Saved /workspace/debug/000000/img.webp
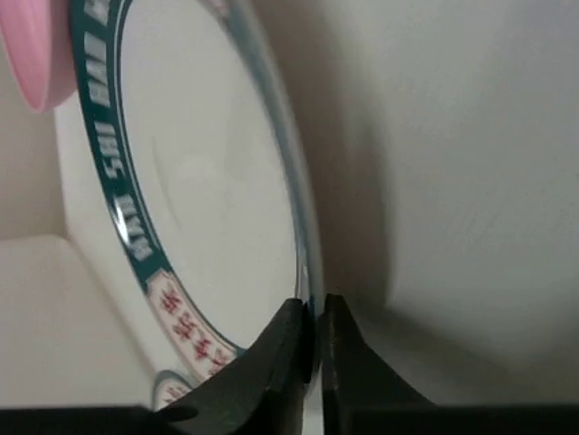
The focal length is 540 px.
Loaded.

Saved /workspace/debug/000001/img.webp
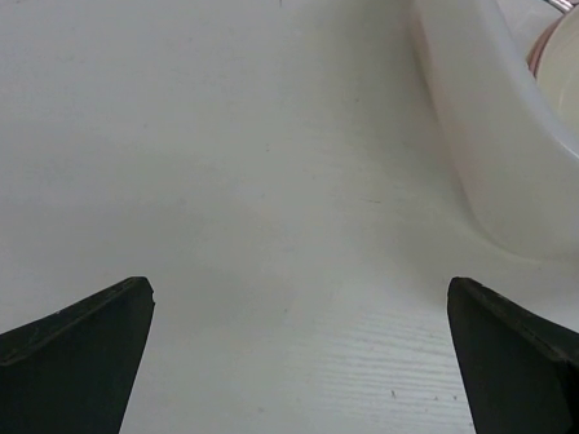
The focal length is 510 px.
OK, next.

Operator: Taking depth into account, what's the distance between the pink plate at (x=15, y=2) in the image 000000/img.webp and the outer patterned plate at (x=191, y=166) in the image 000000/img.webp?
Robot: About 21.6 cm.
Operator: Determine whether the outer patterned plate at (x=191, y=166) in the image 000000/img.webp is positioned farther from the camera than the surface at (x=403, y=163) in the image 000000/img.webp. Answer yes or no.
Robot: Yes.
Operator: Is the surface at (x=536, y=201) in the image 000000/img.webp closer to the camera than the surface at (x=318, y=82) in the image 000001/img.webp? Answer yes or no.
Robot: Yes.
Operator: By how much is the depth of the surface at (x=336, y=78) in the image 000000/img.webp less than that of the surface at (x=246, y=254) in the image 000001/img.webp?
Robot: 23.8 cm.
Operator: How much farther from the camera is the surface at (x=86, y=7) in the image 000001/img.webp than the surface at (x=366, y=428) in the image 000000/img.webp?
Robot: 44.2 cm.
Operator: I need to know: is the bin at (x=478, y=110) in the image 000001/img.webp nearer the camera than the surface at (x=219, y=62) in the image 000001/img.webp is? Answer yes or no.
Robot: Yes.
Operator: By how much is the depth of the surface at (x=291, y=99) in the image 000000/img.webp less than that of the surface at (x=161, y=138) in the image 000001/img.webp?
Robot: 26.0 cm.
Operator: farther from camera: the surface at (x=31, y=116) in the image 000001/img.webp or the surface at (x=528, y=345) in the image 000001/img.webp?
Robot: The surface at (x=31, y=116) in the image 000001/img.webp.
